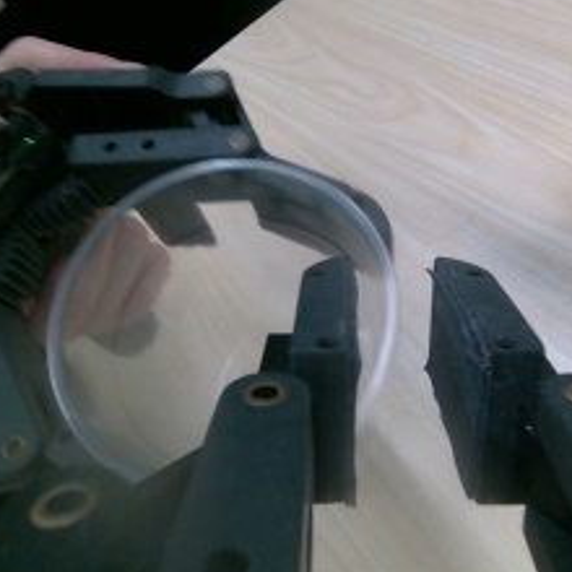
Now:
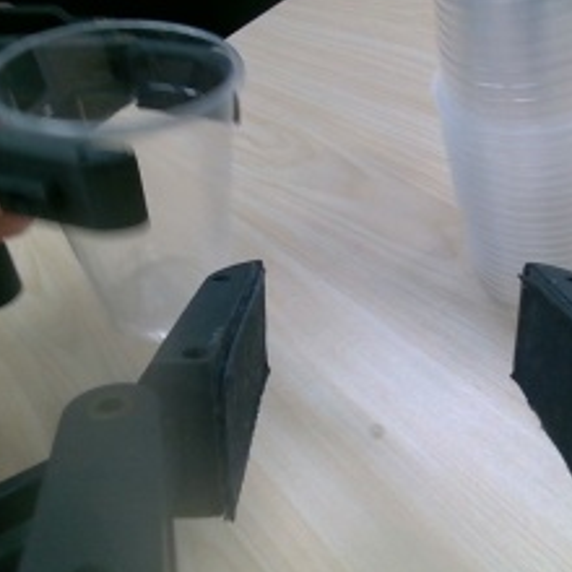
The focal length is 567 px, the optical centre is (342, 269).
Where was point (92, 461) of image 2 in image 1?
on the gripper
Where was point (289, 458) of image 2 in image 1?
[398, 450]
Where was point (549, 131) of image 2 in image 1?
out of view
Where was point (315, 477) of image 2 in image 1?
[427, 474]
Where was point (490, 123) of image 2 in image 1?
out of view
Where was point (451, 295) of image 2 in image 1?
out of view
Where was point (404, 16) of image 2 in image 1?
out of view
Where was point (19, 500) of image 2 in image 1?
on the gripper
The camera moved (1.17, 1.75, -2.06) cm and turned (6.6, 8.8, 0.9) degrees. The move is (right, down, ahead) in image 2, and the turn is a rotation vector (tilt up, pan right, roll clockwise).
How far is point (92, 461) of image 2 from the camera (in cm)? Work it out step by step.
Match in image 1: it moves with the camera, so can't triangulate
Depth ≈ 5.5 cm
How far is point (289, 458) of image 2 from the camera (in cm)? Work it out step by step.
Match in image 1: (398, 450)
Lens distortion: small
With the camera's turn undone = (398, 450) rotated by (-6.6, -8.8, -0.9) degrees = (315, 524)
Disparity in y = 524 − 458 = 66 px
Pixels from centre = 524 − 269 = 255 px
Depth = (focal length × move down − pixels from centre × move ahead) ÷ disparity = (567 × 1.75 − 255 × (-2.06)) ÷ 66 = (992.25 − (-525.3)) ÷ 66 = 1517.55 ÷ 66 = 23.0 cm
